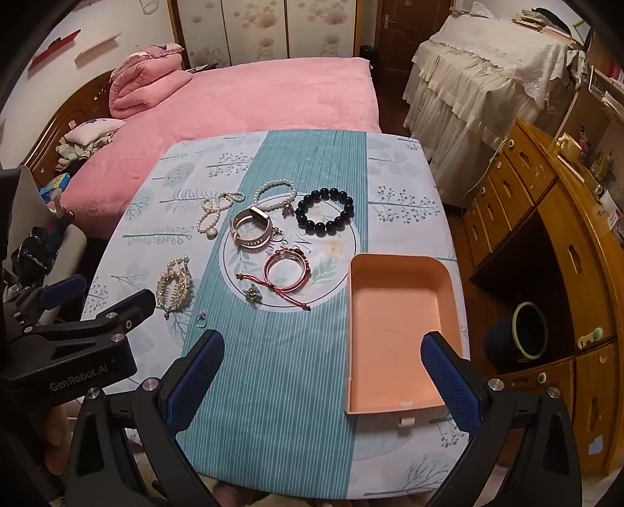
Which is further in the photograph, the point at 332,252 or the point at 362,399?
the point at 332,252

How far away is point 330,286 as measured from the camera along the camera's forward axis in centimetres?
31.3

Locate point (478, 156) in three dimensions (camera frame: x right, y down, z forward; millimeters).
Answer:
(758, -543, 884)

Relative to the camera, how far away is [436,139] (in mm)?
1197

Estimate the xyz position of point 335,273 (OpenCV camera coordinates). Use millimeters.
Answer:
(18, 7, 322)

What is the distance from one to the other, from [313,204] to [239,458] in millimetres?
383

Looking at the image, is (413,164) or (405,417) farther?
(413,164)

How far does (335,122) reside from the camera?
0.745m

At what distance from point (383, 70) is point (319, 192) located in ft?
10.711

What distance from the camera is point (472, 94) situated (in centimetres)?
73.8

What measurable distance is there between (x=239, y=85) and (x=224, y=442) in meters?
1.588

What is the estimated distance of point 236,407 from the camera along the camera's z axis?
237 mm

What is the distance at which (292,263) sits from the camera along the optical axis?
0.329 meters

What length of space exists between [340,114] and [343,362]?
861mm

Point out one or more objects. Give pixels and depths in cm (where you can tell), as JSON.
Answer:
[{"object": "small ring", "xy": [201, 319]}, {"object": "empty pink tray", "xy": [397, 331], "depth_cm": 28.0}, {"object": "small table", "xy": [273, 409], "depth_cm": 23.8}, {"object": "dark bin", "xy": [526, 331]}]

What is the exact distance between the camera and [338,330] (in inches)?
11.21

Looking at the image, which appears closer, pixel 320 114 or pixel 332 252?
pixel 332 252

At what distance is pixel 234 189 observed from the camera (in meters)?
0.406
